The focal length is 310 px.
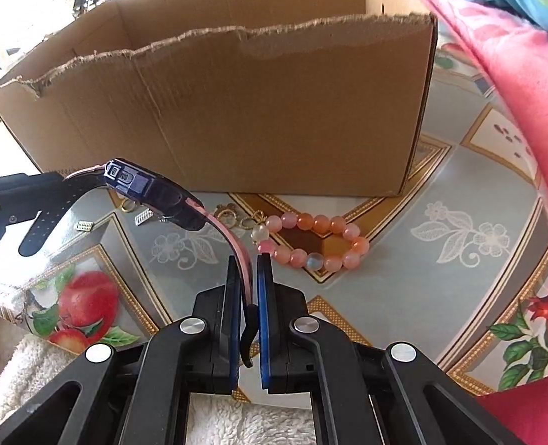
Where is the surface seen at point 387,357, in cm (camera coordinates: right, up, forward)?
(2.8, -3.3, 6.7)

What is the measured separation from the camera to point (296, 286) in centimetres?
17.3

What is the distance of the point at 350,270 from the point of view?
0.570 feet

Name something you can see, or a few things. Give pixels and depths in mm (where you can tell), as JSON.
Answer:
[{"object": "box", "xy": [269, 112], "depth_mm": 160}, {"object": "pink bead bracelet", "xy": [312, 240]}, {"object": "patterned tablecloth", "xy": [470, 222]}]

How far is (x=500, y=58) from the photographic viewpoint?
252 millimetres

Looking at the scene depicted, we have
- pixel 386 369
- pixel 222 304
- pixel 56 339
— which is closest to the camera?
pixel 386 369

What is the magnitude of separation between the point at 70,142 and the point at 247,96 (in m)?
0.157

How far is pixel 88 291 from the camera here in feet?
0.600

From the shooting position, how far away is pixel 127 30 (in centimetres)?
30.7

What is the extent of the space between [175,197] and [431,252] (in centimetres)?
14.7

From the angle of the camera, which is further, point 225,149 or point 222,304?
point 225,149

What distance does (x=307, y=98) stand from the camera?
0.489ft

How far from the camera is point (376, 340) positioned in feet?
0.483

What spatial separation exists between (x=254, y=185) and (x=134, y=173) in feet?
0.291

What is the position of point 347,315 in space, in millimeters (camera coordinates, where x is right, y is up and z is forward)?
(40, -51, 159)

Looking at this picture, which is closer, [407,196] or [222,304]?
[222,304]

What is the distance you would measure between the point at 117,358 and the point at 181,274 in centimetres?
12.3

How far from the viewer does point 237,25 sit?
31.4 centimetres
